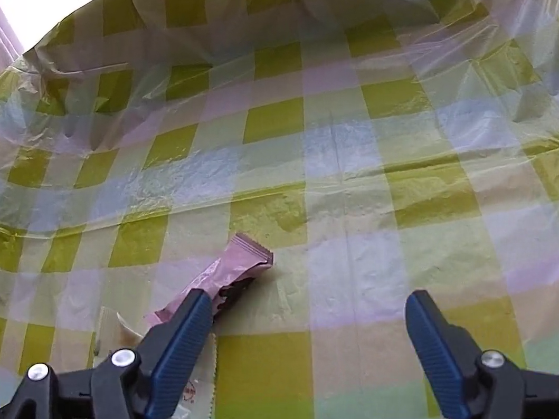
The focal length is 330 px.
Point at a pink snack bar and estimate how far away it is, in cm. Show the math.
Pixel: (245, 260)
Endpoints: (198, 274), (227, 306)
Span in the image = sqrt((227 - 198)^2 + (306 - 274)^2) = 43 px
True span ≈ 2.5 cm
Depth = focal length * true span / span in the image = 330 * 2.5 / 43 = 19.2 cm
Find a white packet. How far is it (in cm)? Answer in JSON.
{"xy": [192, 417], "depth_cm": 14.5}
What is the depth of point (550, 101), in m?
0.21
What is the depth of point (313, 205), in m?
0.22
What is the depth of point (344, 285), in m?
0.18
